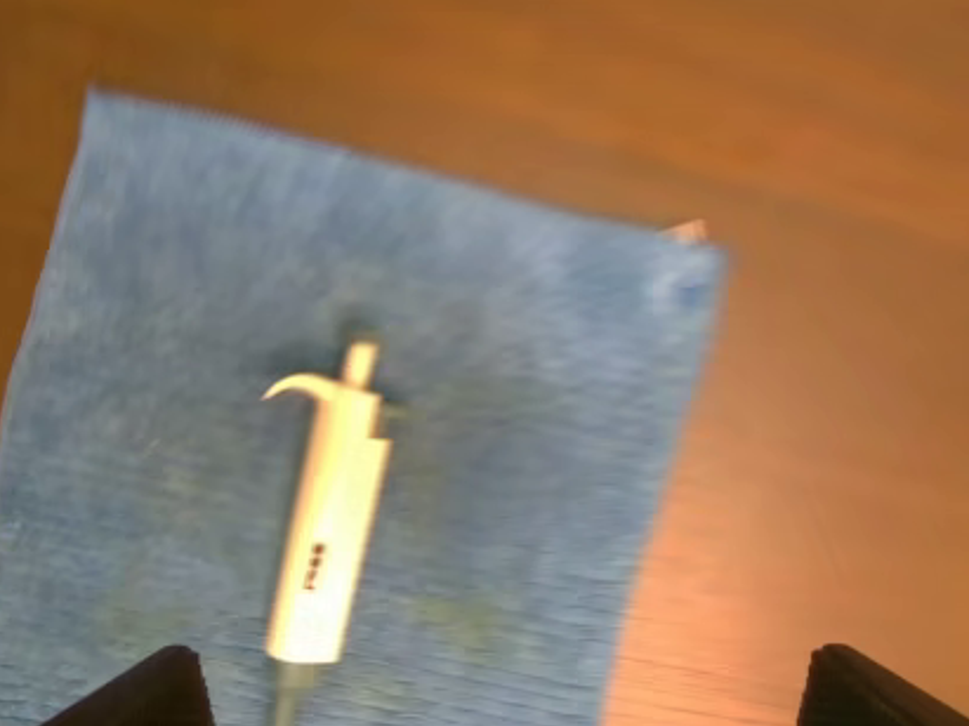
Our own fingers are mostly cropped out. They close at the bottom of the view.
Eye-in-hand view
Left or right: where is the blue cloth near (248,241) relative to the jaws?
left
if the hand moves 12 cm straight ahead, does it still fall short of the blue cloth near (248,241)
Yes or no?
yes
